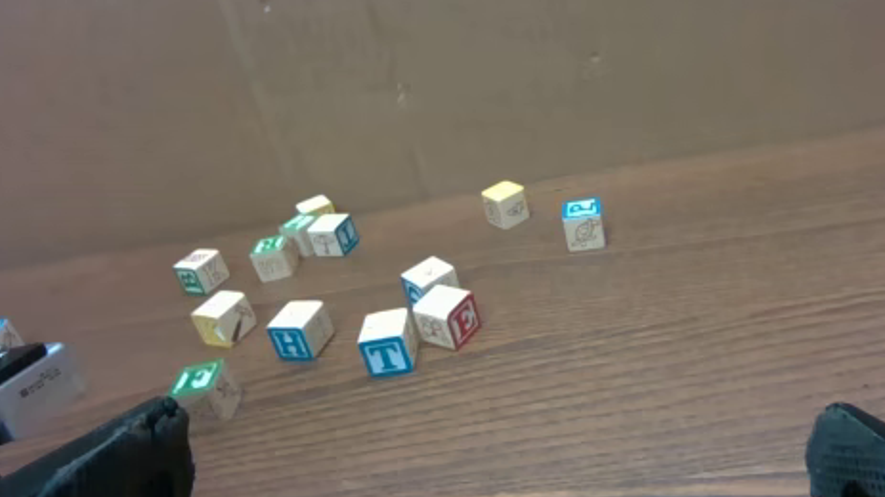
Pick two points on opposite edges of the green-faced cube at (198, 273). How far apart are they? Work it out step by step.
Actual span ~ 4.1 cm
Edge pixels: (180, 283), (222, 261)
Span in the image = sqrt((222 - 180)**2 + (283 - 261)**2) = 47 px
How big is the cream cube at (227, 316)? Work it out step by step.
Actual span ~ 4.4 cm
Edge pixels: (202, 337), (248, 300)
Span in the image = sqrt((248 - 202)**2 + (337 - 300)**2) = 59 px
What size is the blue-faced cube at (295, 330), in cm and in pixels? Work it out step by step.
Actual span ~ 4.4 cm
Edge pixels: (268, 330), (333, 330)
Span in the image = 333 - 268 = 65 px
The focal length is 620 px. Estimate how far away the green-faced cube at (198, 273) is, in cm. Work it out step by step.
Distance = focal length * actual span / span in the image = 620 * 4.1 / 47 = 54.1 cm
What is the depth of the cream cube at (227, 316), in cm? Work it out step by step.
Distance = focal length * actual span / span in the image = 620 * 4.4 / 59 = 46.2 cm
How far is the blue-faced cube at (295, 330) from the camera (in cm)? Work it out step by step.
Distance = focal length * actual span / span in the image = 620 * 4.4 / 65 = 42.0 cm
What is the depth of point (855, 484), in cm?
8.4
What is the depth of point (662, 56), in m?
0.576
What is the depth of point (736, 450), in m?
0.300
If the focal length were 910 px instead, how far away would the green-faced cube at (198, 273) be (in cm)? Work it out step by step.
Distance = focal length * actual span / span in the image = 910 * 4.1 / 47 = 79.4 cm
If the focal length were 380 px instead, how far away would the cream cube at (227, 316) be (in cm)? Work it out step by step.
Distance = focal length * actual span / span in the image = 380 * 4.4 / 59 = 28.3 cm
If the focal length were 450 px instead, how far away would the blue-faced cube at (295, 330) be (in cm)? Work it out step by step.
Distance = focal length * actual span / span in the image = 450 * 4.4 / 65 = 30.5 cm
